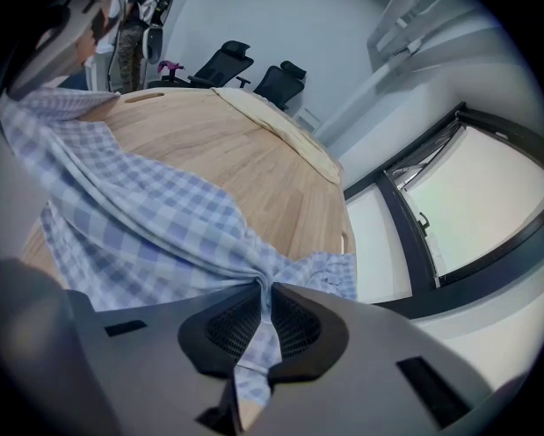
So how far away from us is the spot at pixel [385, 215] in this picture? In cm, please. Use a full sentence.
The camera is separated from the spot at pixel [385, 215] by 64.9 cm.
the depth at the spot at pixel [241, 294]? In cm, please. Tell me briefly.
The spot at pixel [241, 294] sits 8.4 cm from the camera.
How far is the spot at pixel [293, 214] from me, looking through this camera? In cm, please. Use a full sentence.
From the lens, the spot at pixel [293, 214] is about 27.0 cm away.
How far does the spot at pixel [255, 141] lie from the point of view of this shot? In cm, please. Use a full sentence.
The z-distance from the camera to the spot at pixel [255, 141] is 32.6 cm.
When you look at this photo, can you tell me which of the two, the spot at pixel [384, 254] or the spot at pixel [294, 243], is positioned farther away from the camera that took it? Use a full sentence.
Comparing the spot at pixel [294, 243] and the spot at pixel [384, 254], the more distant object is the spot at pixel [384, 254].
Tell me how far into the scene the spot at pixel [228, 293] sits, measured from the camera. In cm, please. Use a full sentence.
Relative to the camera, the spot at pixel [228, 293] sits at a depth of 8.4 cm.
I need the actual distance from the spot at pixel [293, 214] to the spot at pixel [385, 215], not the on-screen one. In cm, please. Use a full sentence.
Measured point to point, the spot at pixel [293, 214] and the spot at pixel [385, 215] are 72.8 cm apart.
